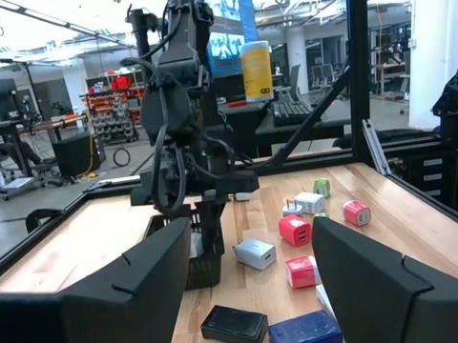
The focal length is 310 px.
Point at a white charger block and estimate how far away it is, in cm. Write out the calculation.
Pixel: (255, 252)
Opposite edges: (235, 245), (274, 260)
Apparent span = √((274 - 235)² + (260 - 245)²) = 42 px
Real span ≈ 5.7 cm
Depth = focal length · real span / apparent span = 310 · 5.7 / 42 = 42.1 cm
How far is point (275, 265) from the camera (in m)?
0.42
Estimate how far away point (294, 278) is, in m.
0.37
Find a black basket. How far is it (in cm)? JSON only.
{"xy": [204, 265], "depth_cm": 39.1}
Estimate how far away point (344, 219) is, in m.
0.51
